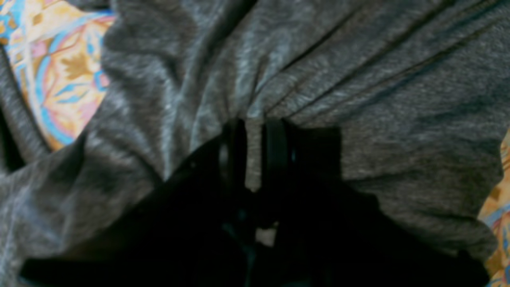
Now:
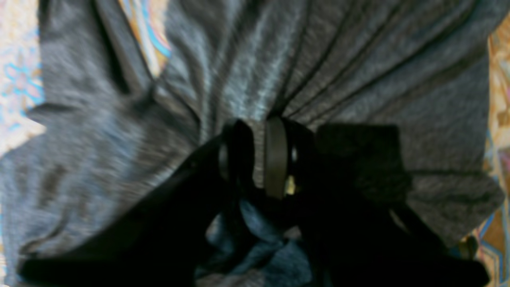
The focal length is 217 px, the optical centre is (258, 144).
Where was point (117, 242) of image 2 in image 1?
on the gripper
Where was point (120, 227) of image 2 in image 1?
on the gripper
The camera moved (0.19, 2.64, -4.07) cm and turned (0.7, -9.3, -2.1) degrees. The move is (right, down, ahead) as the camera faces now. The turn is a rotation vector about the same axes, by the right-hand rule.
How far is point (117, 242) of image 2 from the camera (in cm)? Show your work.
Match in image 1: it moves with the camera, so can't triangulate
Depth ≈ 5.0 cm
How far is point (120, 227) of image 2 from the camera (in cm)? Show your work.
Match in image 1: it moves with the camera, so can't triangulate
Depth ≈ 5.5 cm
